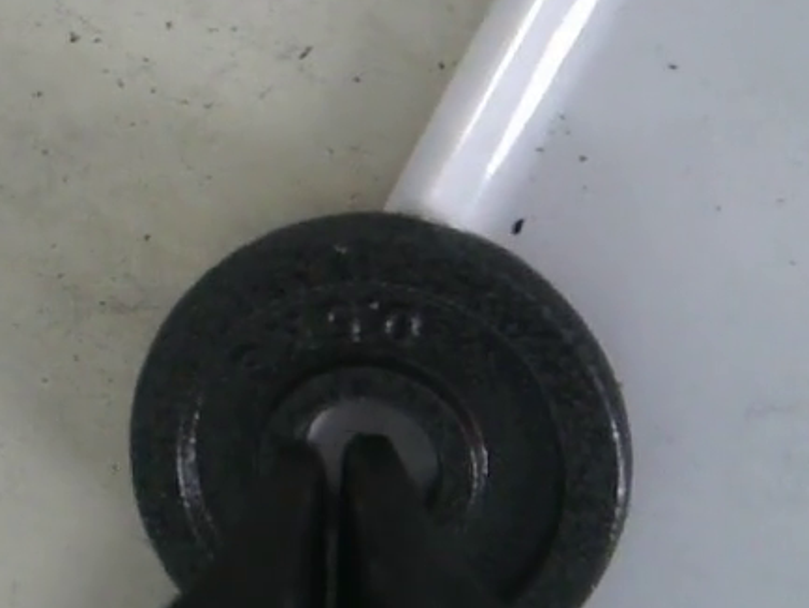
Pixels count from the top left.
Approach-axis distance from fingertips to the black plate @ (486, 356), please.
4.4 cm.
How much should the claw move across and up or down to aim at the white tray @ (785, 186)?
Right by 8.1 cm / up by 2.7 cm.
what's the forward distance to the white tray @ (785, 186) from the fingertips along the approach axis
5.4 cm.
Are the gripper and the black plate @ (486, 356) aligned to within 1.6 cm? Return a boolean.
False
